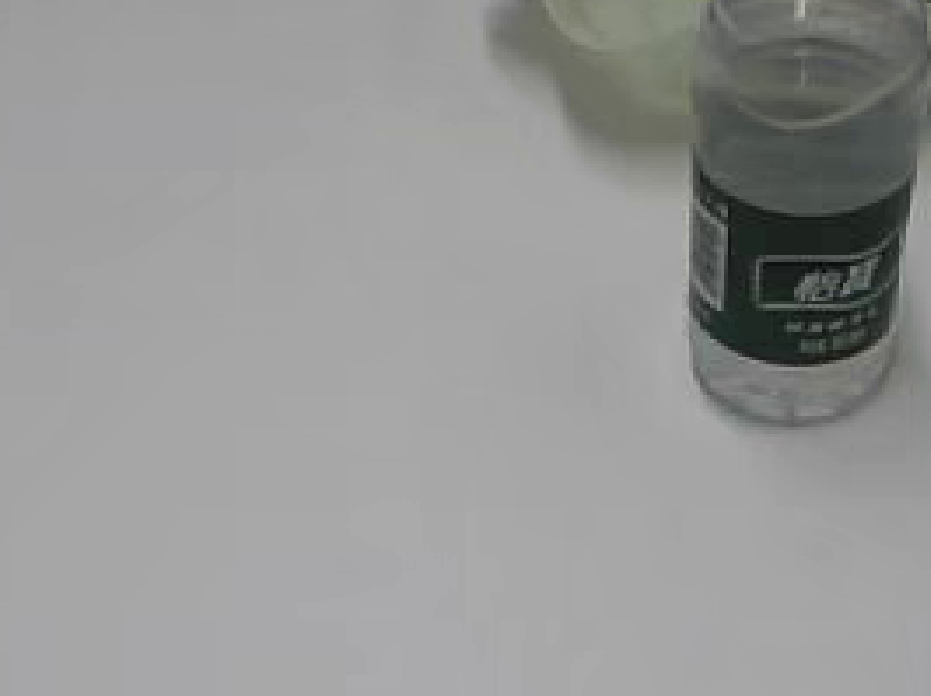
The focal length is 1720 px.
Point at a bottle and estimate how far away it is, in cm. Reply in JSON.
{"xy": [810, 82], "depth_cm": 40.3}
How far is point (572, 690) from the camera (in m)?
0.421
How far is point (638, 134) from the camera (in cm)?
56.7
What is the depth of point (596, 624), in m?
0.434
